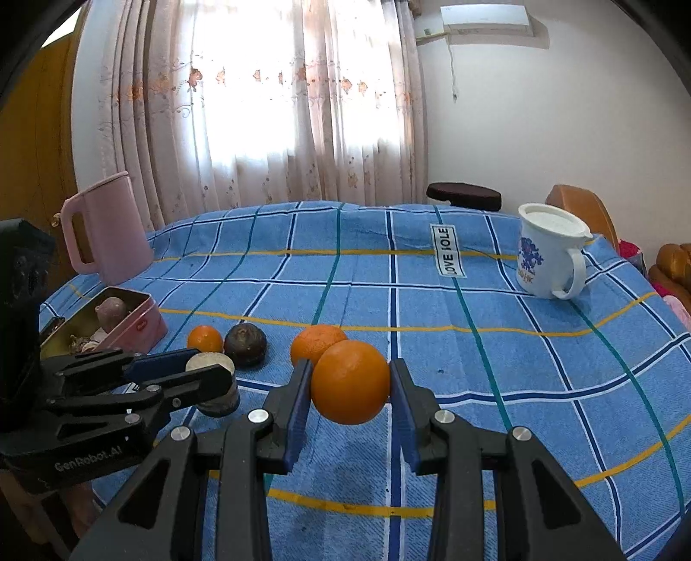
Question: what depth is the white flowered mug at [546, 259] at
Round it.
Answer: About 24 centimeters

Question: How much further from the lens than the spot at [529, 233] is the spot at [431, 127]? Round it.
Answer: About 178 centimeters

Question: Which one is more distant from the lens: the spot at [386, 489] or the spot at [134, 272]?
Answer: The spot at [134, 272]

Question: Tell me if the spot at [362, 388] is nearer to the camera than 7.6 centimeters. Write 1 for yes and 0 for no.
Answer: 0

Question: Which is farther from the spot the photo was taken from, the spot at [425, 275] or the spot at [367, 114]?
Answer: The spot at [367, 114]

